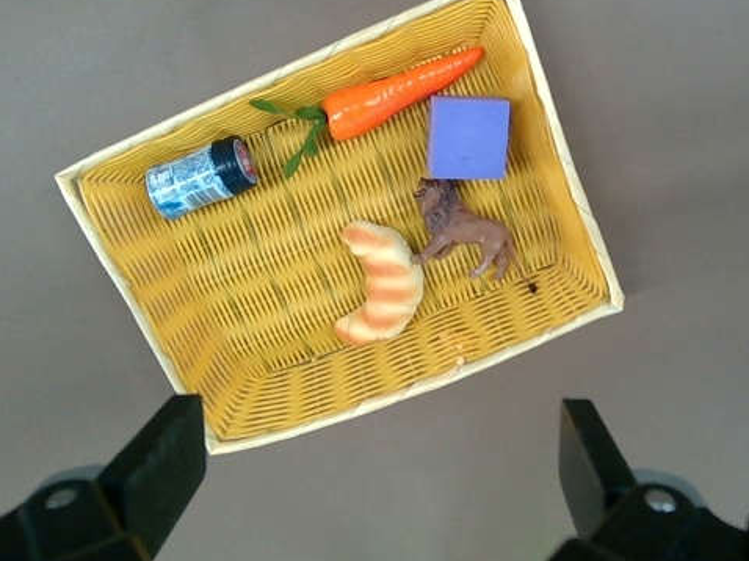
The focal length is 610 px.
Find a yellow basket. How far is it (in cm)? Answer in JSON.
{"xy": [238, 287], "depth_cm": 56.1}
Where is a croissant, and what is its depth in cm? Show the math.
Position in the image: (395, 282)
Opposite edges: (376, 341), (384, 228)
Apparent span = sqrt((384 - 376)**2 + (341 - 228)**2) = 113 px
True span ~ 10.2 cm
Distance from the camera = focal length * true span / apparent span = 610 * 10.2 / 113 = 55.1 cm
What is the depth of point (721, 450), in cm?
59.7
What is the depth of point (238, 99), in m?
0.469
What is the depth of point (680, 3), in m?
0.516
